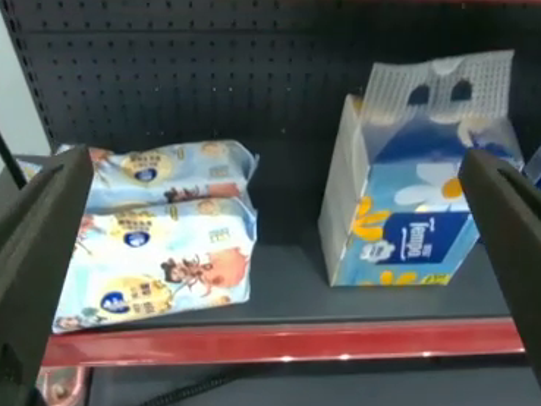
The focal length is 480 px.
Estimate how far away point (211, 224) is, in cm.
46.6
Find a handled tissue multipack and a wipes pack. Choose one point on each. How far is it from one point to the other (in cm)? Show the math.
Handled tissue multipack: at (396, 227), depth ≈ 45.9 cm
Wipes pack: at (159, 264), depth ≈ 44.3 cm
Offset across the image ≈ 22.5 cm
Depth offset = 45.9 − 44.3 = 1.6 cm
Straight-line distance = √(offset across the image² + depth offset²) = √(22.5² + 1.6²) = 22.6 cm
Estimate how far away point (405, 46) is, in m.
0.60
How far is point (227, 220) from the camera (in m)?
0.47
